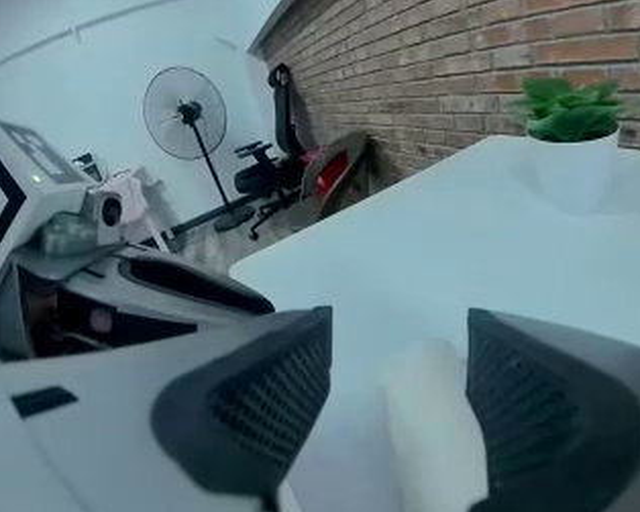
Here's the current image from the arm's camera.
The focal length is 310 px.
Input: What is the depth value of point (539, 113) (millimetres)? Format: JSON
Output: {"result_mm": 260}
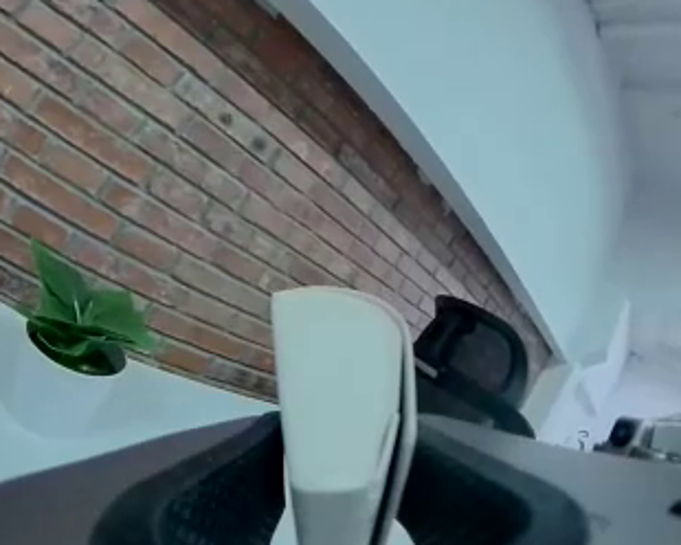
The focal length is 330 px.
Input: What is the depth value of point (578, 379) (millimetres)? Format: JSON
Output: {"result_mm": 2305}
